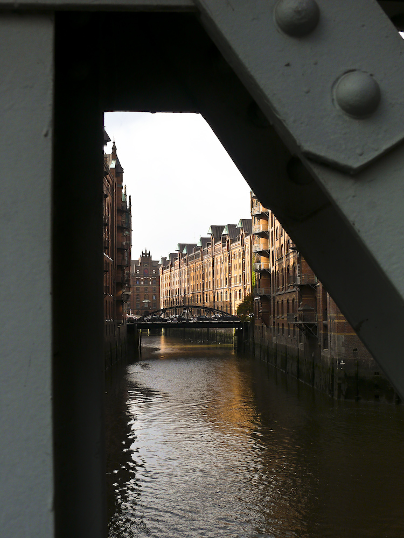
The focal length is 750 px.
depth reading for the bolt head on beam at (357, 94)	56.2 centimeters
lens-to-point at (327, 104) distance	56.3 centimeters
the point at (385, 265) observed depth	56.2 centimeters
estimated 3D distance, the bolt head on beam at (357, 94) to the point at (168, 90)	14.5 centimeters
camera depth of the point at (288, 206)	57.9 centimeters
